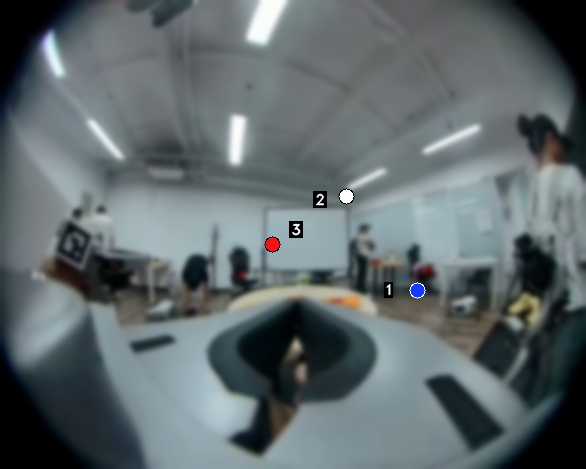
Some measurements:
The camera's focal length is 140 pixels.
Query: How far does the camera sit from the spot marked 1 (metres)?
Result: 2.5
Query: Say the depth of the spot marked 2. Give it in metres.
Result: 5.1
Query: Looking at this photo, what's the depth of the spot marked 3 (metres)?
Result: 1.9
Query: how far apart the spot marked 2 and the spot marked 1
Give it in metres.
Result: 3.9
